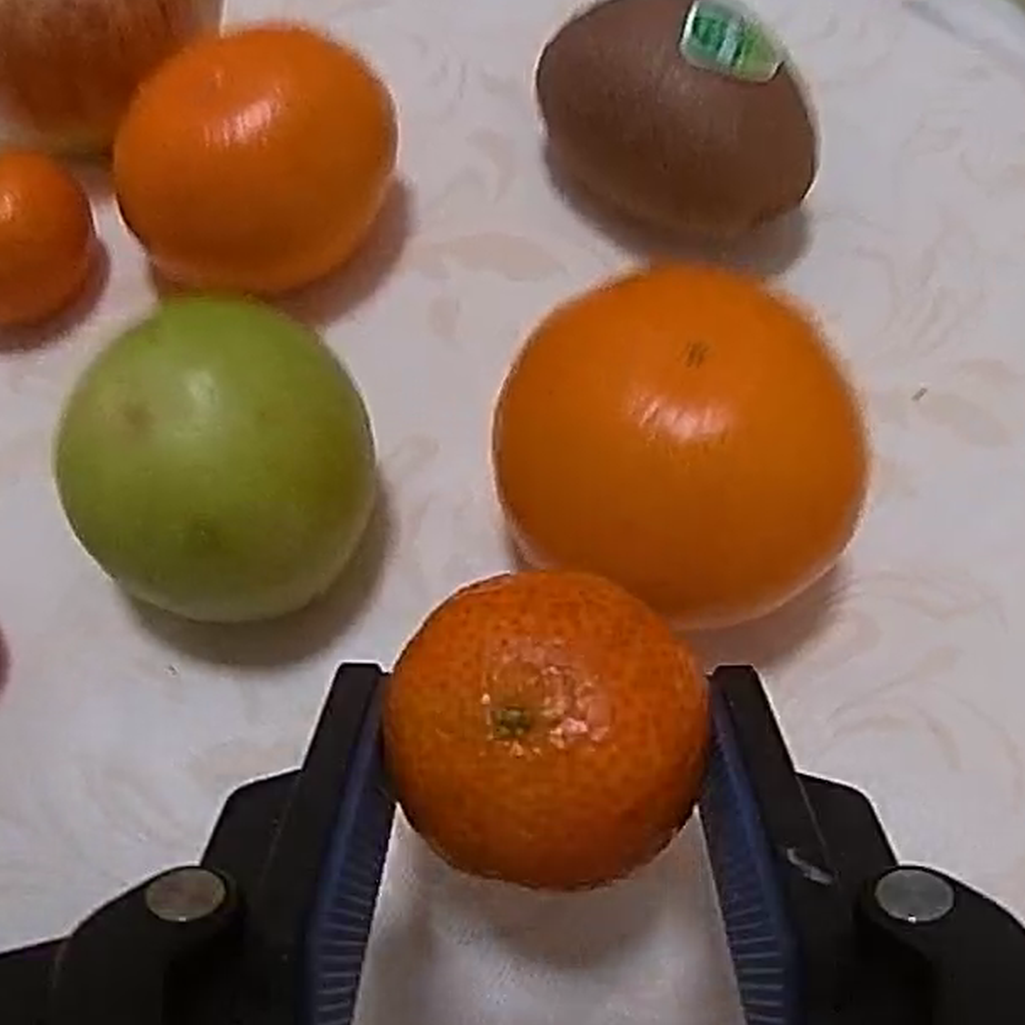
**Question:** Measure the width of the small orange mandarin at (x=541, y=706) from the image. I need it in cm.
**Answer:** 3.3

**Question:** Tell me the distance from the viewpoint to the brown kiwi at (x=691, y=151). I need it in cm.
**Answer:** 19.3

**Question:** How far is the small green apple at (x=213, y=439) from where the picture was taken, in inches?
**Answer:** 5.6

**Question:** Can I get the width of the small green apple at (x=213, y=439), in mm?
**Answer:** 51

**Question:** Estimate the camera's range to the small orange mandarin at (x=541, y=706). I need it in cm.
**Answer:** 9.8

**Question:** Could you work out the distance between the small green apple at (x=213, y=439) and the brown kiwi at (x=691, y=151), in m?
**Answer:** 0.107

